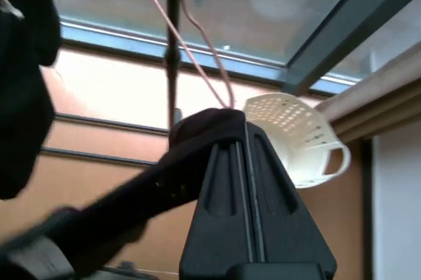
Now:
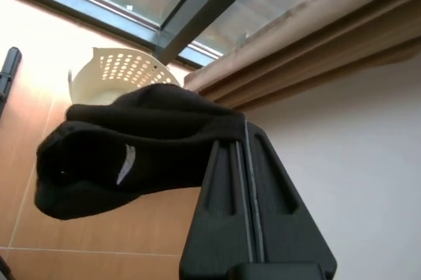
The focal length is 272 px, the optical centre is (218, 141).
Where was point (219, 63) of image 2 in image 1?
[360, 89]
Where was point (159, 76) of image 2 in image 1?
[298, 111]
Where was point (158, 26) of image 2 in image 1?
[283, 64]
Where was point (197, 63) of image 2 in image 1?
[326, 91]
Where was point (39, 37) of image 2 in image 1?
[191, 95]
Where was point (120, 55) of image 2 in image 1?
[264, 100]
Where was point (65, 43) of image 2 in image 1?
[210, 97]
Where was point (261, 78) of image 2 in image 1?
[414, 96]
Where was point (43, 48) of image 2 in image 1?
[194, 104]
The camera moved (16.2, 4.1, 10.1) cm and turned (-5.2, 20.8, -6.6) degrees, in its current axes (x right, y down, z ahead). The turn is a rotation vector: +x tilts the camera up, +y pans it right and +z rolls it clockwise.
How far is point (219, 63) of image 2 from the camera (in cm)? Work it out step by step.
Same point in image 1: (360, 89)
Lens distortion: small
Without the rotation = (360, 89) rotated by (5.2, -20.8, 6.6) degrees = (258, 80)
Disparity in x = 258 - 219 = 39 px
Pixels from centre = 258 - 218 = 40 px
Depth = (focal length · move right - pixels from centre · move ahead) / disparity = (272 · 16.2 - 40 · 10.1) / 39 = (4406.4 - 404) / 39 = 4002.4 / 39 = 102.6 cm
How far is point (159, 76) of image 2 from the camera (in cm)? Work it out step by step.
Same point in image 1: (298, 111)
Lens distortion: small
Without the rotation = (298, 111) rotated by (5.2, -20.8, 6.6) degrees = (202, 91)
Disparity in x = 202 - 159 = 43 px
Pixels from centre = 202 - 218 = -16 px
Depth = (focal length · move right - pixels from centre · move ahead) / disparity = (272 · 16.2 - (-16) · 10.1) / 43 = (4406.4 - (-161.6)) / 43 = 4568 / 43 = 106.2 cm
